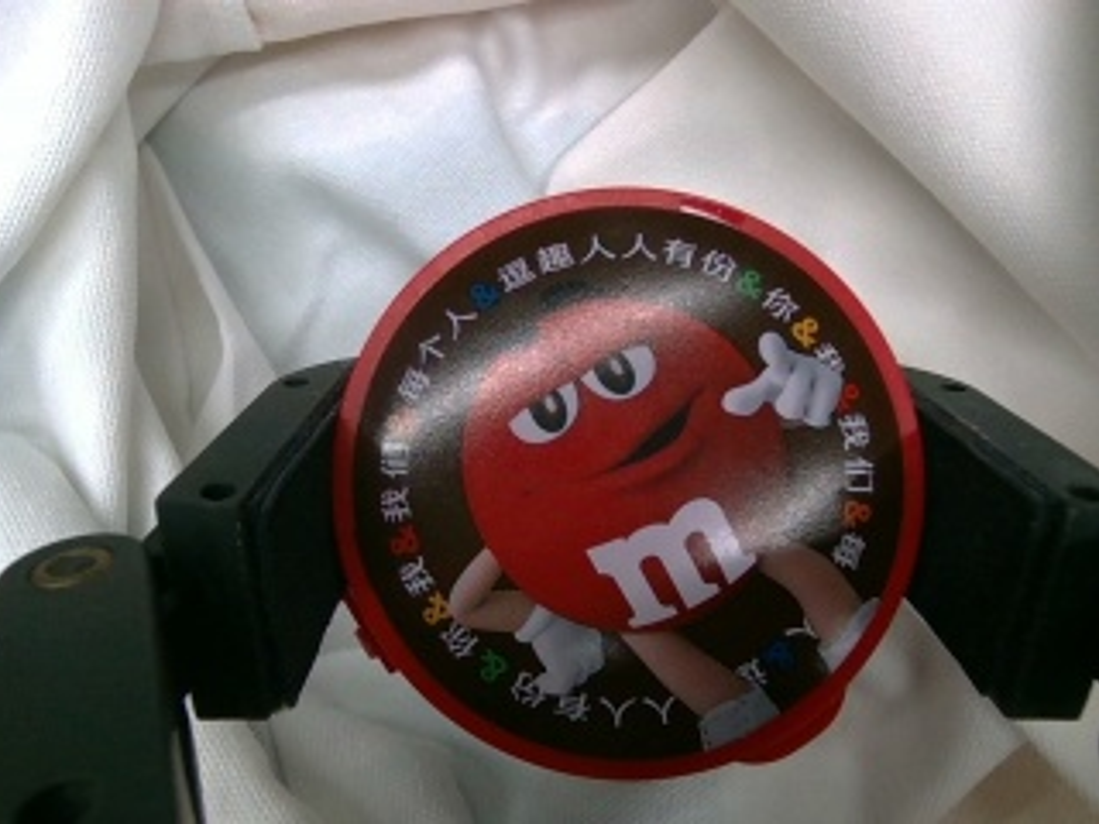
### Check whether the width of the cartoon candy lid at (630, 444) is under 30mm. (yes/no)
No.

### What distance is the cartoon candy lid at (630, 444) from the camera at, in millimeters?
74mm.

